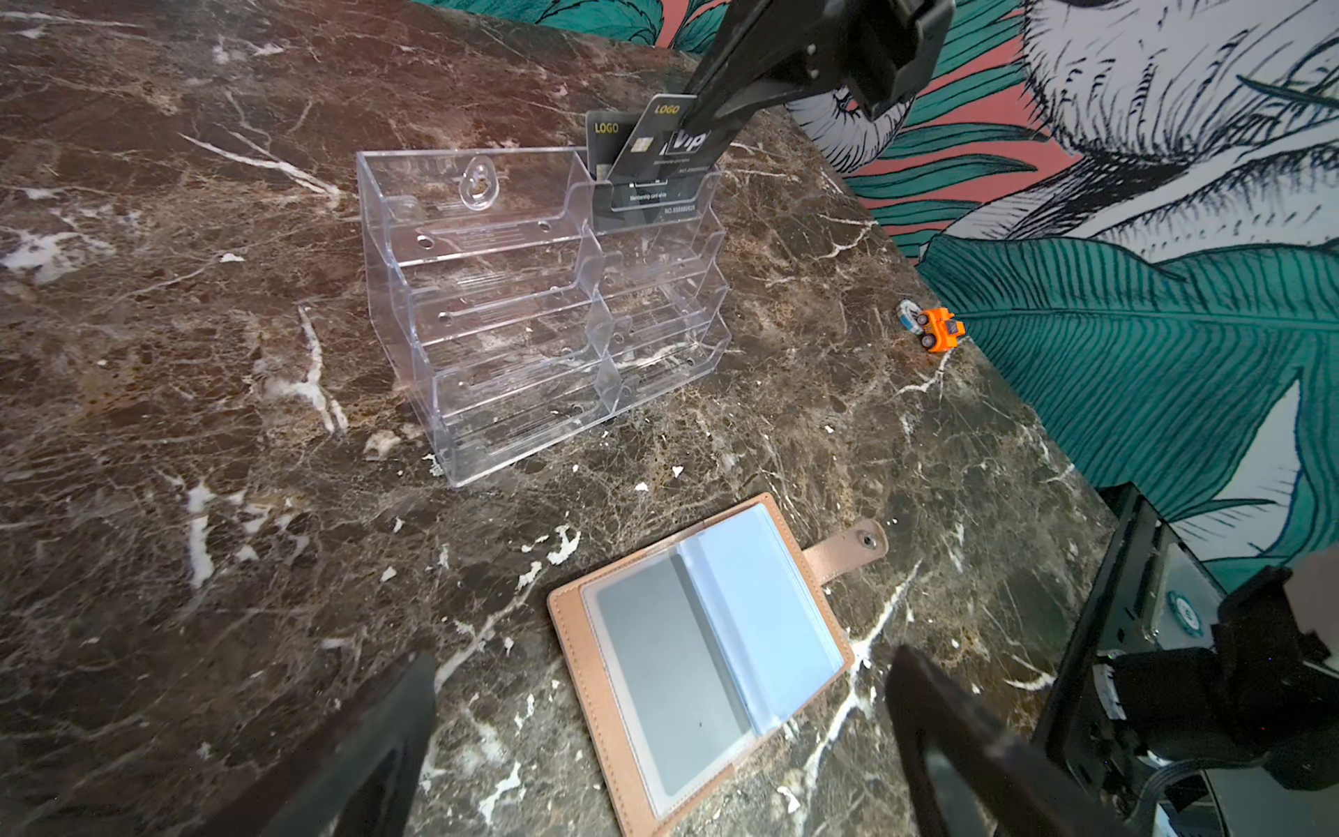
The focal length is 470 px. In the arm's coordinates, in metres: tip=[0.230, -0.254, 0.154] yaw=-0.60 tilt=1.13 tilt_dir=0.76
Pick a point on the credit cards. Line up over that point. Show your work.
Credit cards: at (653, 155)
Where the gripper would land: (520, 718)
Offset right in the image ≈ 0.010 m
Offset up in the image ≈ 0.241 m
Image right, in the arm's axes = (cos(yaw), sin(yaw)) = (cos(-0.60), sin(-0.60)) = (0.825, -0.565)
Image up, in the arm's axes = (-sin(yaw), cos(yaw)) = (0.565, 0.825)
Move = offset right × image right + offset up × image up = 0.010 × (0.825, -0.565) + 0.241 × (0.565, 0.825) = (0.144, 0.193) m
Goal = tip + move = (0.230, -0.254) + (0.144, 0.193) = (0.374, -0.061) m
Distance to move = √(0.144² + 0.193²) = 0.241 m
Lined up before moving (within 0.02 m)? 0.241 ≥ 0.02, so no
